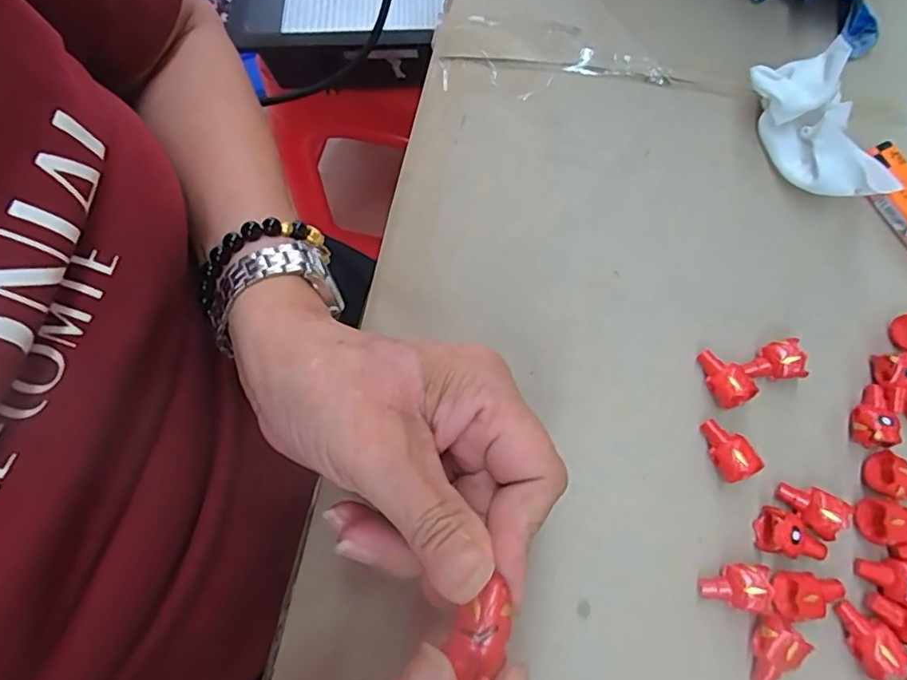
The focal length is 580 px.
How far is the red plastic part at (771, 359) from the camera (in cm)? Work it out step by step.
Edge pixels: (743, 365), (807, 361)
True size ≈ 2.8 cm
Size in the image = sqrt((807 - 743)^2 + (365 - 361)^2) = 64 px
Depth = focal length * true size / size in the image = 580 * 2.8 / 64 = 25.4 cm
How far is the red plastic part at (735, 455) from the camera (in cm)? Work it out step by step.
Edge pixels: (705, 420), (748, 478)
True size ≈ 3.0 cm
Size in the image = sqrt((748 - 705)^2 + (478 - 420)^2) = 72 px
Depth = focal length * true size / size in the image = 580 * 3.0 / 72 = 24.2 cm
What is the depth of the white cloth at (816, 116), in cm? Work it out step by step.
Edge pixels: (835, 37), (893, 193)
True size ≈ 7.7 cm
Size in the image = sqrt((893 - 835)^2 + (193 - 37)^2) = 166 px
Depth = focal length * true size / size in the image = 580 * 7.7 / 166 = 26.9 cm
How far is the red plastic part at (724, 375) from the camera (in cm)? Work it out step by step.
Edge pixels: (705, 349), (738, 407)
True size ≈ 2.8 cm
Size in the image = sqrt((738 - 705)^2 + (407 - 349)^2) = 67 px
Depth = focal length * true size / size in the image = 580 * 2.8 / 67 = 24.2 cm
